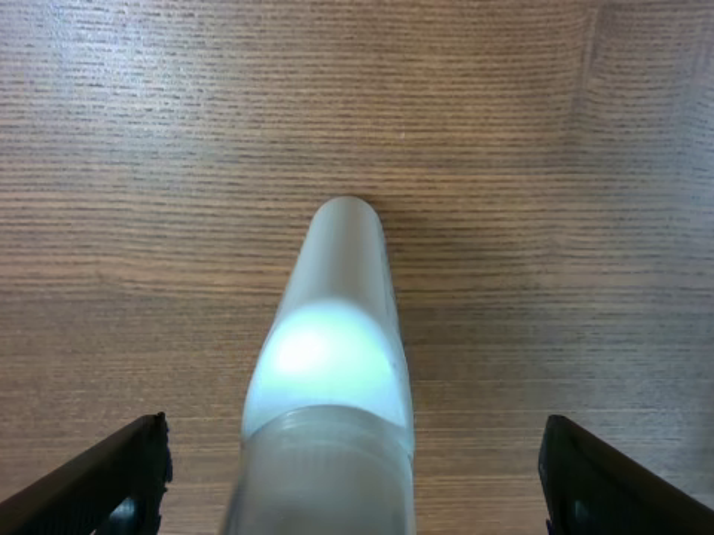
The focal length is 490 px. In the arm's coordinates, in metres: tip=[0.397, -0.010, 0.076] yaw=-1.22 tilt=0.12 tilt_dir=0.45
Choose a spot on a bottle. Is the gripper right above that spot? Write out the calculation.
Bottle: pixel (325, 483)
Spot straight below the gripper: (359, 282)
Error right in the image ≈ -0.004 m
Error up in the image ≈ 0.013 m (measured in the arm's xy plane; from this camera angle, the point appears below the landing spot)
Image right, in the arm's axes = (cos(yaw), sin(yaw)) = (cos(-1.22), sin(-1.22)) = (0.344, -0.939)
Image up, in the arm's axes = (-sin(yaw), cos(yaw)) = (0.939, 0.344)
Move = error right × image right + error up × image up = -0.004 × (0.344, -0.939) + 0.013 × (0.939, 0.344) = (0.011, 0.008) m
New position = tip + move = (0.397, -0.010) + (0.011, 0.008) = (0.408, -0.002) m
Distance to move = √(0.011² + 0.008²) = 0.014 m
Lined up (within 0.02 m)? 0.014 < 0.02, so yes
